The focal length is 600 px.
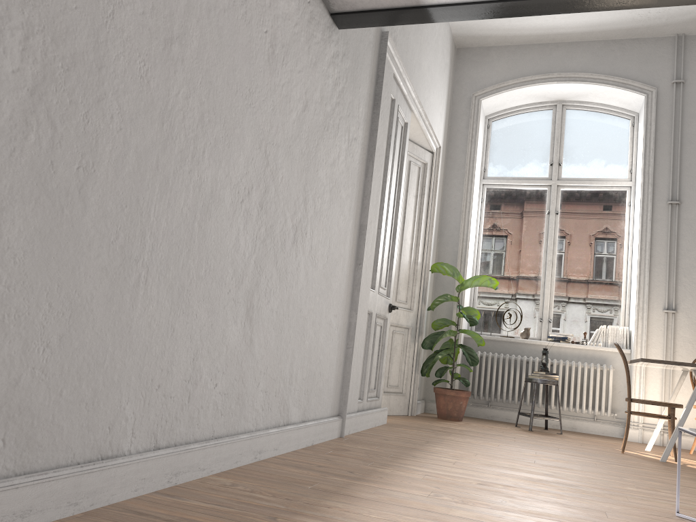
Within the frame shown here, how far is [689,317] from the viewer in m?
6.17

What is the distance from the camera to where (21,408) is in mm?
1589

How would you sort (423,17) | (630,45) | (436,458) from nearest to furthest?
1. (423,17)
2. (436,458)
3. (630,45)

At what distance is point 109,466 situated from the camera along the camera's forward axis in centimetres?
188

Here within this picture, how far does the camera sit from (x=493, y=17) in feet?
10.8

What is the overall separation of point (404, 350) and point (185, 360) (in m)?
4.09

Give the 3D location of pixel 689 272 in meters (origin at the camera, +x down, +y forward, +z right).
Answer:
(0.06, 6.25, 3.54)

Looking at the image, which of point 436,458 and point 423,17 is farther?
point 436,458

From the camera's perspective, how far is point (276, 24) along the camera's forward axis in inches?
112

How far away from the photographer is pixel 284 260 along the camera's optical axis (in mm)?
3087

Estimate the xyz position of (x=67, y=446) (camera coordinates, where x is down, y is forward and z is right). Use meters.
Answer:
(0.53, 1.75, -0.81)

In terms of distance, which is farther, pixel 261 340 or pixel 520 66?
pixel 520 66

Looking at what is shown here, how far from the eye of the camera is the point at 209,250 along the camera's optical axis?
94.9 inches

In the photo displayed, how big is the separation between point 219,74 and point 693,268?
5.66 m

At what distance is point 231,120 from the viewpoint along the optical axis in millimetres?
2508

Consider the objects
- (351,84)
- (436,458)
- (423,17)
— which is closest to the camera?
(423,17)

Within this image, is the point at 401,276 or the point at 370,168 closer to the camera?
the point at 370,168

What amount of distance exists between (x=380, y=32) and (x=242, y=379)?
2.88 m

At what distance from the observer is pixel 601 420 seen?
21.2 ft

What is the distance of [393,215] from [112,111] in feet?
11.7

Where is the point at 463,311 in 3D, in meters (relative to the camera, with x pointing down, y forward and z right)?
(0.51, 6.76, 1.29)

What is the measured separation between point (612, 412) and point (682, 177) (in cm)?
262

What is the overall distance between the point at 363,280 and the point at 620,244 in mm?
3989
